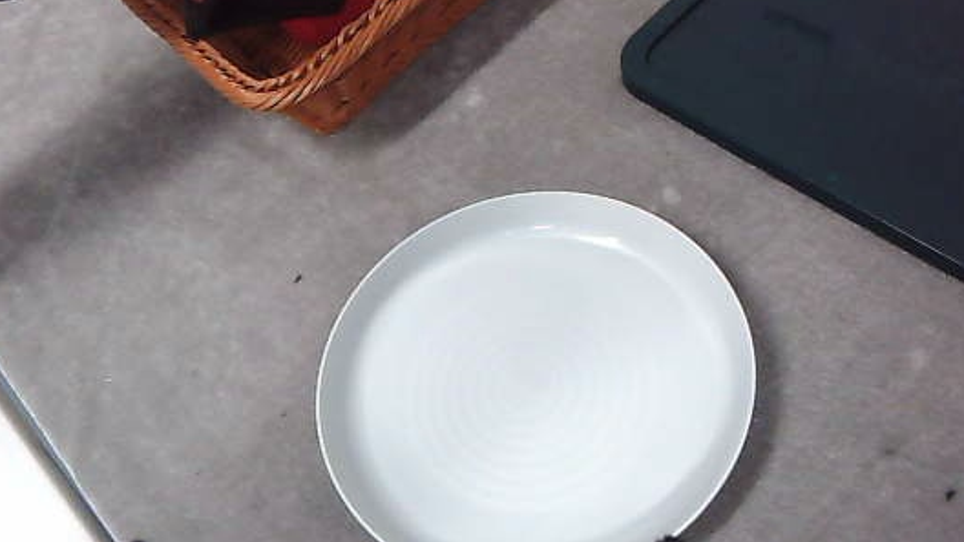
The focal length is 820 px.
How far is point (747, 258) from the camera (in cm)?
36.1
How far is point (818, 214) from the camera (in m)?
0.359
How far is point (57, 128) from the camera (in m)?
0.552
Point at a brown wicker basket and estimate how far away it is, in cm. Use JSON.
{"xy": [345, 79], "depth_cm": 42.9}
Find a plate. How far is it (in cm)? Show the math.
Location: (537, 380)
Opposite edges: (316, 391), (753, 391)
Size in pixels = 753 − 316 = 437 px
Real size ≈ 18.4 cm
Distance from the camera = focal length × real size ÷ size in pixels = 820 × 18.4 ÷ 437 = 34.5 cm
